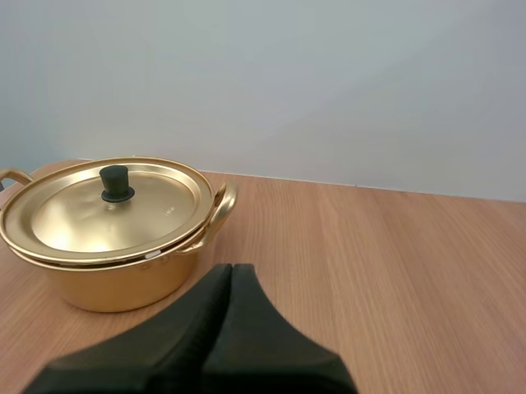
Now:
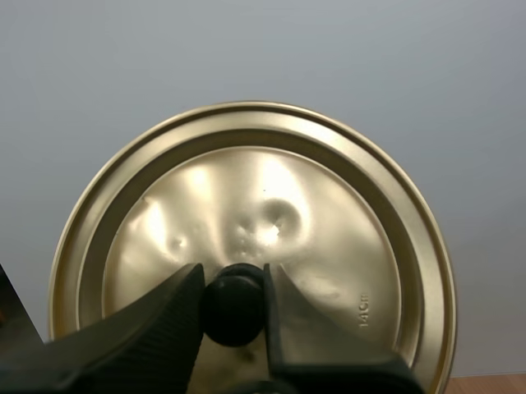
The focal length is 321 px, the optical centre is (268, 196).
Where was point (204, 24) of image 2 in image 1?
out of view
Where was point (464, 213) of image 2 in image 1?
out of view
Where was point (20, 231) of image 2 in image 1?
out of view
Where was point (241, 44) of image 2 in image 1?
out of view
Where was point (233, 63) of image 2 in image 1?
out of view
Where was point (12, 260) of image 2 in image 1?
out of view
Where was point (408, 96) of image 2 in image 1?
out of view
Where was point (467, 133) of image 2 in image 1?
out of view
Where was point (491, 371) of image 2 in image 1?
[471, 193]
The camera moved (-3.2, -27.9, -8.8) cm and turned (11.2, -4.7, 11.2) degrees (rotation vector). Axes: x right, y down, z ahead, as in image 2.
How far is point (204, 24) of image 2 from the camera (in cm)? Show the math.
Same point in image 1: out of view, so can't triangulate
Depth: about 36.1 cm
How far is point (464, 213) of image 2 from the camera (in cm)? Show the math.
Same point in image 1: out of view, so can't triangulate
Depth: about 45.0 cm
